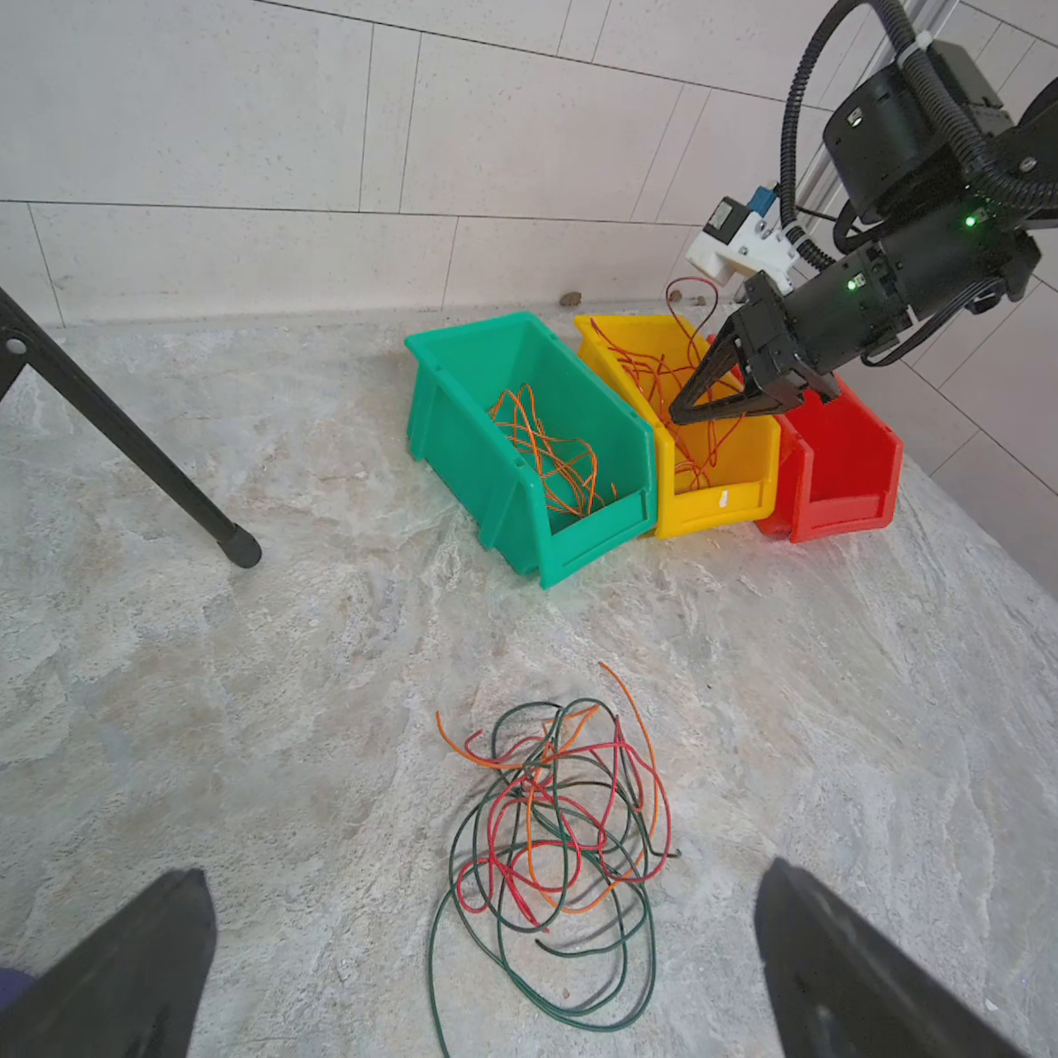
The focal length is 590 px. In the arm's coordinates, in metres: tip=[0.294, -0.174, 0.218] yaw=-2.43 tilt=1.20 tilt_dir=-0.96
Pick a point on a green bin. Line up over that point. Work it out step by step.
Green bin: pixel (503, 353)
Going straight down, the gripper lands at: (362, 1022)
Offset right in the picture ≈ 0.051 m
Offset up in the picture ≈ 0.394 m
Picture right, in the arm's axes = (cos(yaw), sin(yaw)) = (cos(-2.43), sin(-2.43)) = (-0.757, -0.653)
Picture up, in the arm's axes = (-sin(yaw), cos(yaw)) = (0.653, -0.757)
Move = offset right × picture right + offset up × picture up = 0.051 × (-0.757, -0.653) + 0.394 × (0.653, -0.757) = (0.219, -0.332) m
Target = tip + move = (0.294, -0.174) + (0.219, -0.332) = (0.513, -0.506) m
Length of the move = √(0.219² + (-0.332)²) = 0.398 m
Lined up already (within 0.02 m)? 0.398 ≥ 0.02, so no
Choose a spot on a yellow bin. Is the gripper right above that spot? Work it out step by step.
Yellow bin: pixel (728, 493)
Going straight down, the gripper lands at: (362, 1022)
Offset right in the picture ≈ 0.229 m
Offset up in the picture ≈ 0.301 m
Picture right, in the arm's axes = (cos(yaw), sin(yaw)) = (cos(-2.43), sin(-2.43)) = (-0.757, -0.653)
Picture up, in the arm's axes = (-sin(yaw), cos(yaw)) = (0.653, -0.757)
Move = offset right × picture right + offset up × picture up = 0.229 × (-0.757, -0.653) + 0.301 × (0.653, -0.757) = (0.023, -0.377) m
Target = tip + move = (0.294, -0.174) + (0.023, -0.377) = (0.317, -0.551) m
Length of the move = √(0.023² + (-0.377)²) = 0.378 m
Lined up (within 0.02 m)? 0.378 ≥ 0.02, so no
